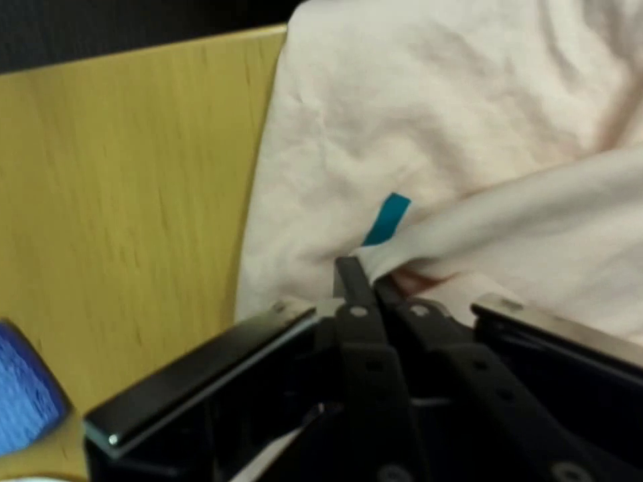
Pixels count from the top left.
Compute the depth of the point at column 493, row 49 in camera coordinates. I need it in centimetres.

20.0 centimetres

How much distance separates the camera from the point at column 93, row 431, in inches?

3.2 inches

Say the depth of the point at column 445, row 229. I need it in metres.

0.189 metres

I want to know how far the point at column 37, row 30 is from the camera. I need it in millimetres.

971 millimetres

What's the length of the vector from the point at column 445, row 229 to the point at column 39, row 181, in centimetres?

19.6 centimetres

